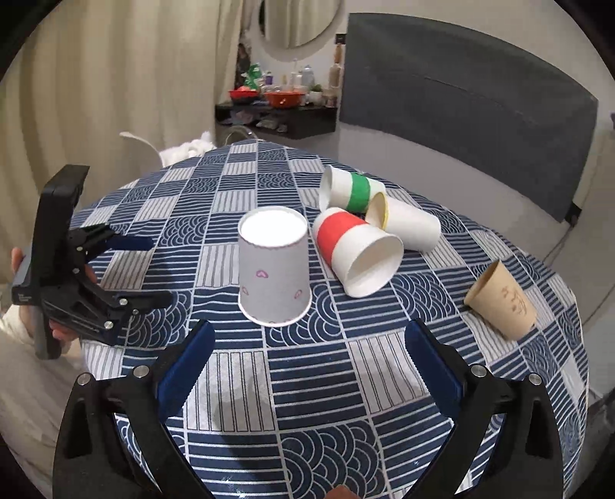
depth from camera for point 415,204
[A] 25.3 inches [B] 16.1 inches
[B] 16.1 inches
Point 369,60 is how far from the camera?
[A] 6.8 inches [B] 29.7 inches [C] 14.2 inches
[B] 29.7 inches
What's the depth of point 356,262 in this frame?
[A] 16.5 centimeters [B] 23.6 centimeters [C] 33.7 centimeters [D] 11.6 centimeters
[B] 23.6 centimeters
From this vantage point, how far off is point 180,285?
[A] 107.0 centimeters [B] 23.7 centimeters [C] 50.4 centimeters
[B] 23.7 centimeters
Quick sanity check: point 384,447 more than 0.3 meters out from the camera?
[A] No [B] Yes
[A] No
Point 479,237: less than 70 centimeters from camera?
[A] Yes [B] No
[A] Yes
